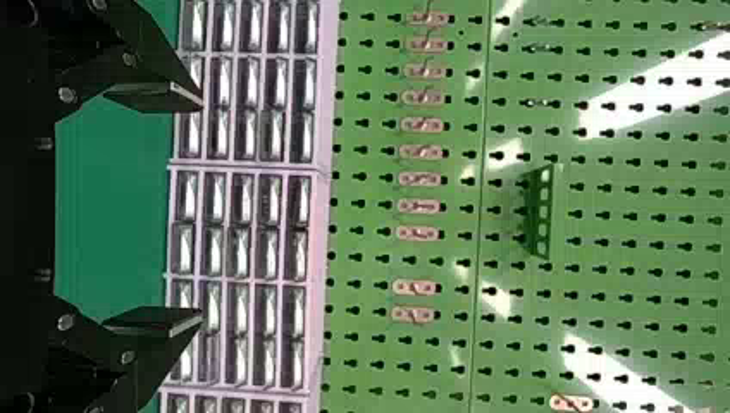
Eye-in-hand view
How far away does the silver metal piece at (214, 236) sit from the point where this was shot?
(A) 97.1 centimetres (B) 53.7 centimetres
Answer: B
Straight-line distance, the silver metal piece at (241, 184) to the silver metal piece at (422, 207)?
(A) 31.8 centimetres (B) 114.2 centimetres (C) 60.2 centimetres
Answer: A
